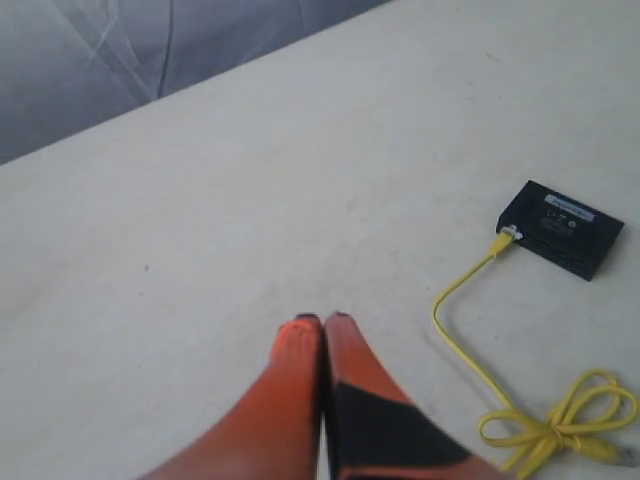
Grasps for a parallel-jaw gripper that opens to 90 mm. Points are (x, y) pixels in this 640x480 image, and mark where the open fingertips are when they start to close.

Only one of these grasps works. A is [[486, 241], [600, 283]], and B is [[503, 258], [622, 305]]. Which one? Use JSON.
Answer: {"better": "A", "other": "finger_hits_object"}

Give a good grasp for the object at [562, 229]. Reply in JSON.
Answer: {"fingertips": [[465, 260], [499, 279]]}

